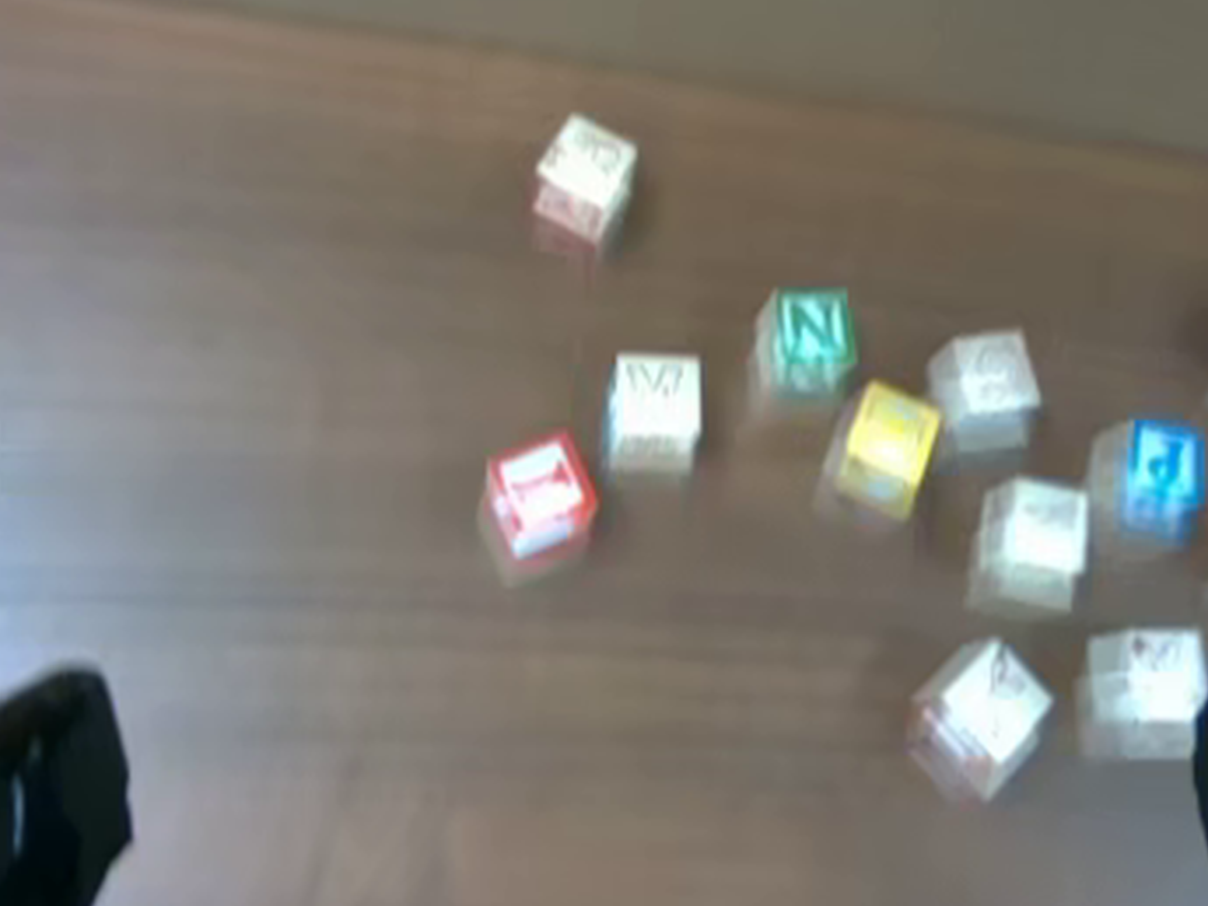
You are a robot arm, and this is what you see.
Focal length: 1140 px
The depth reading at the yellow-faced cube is 41.5 centimeters.
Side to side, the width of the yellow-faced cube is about 3.2 centimeters.
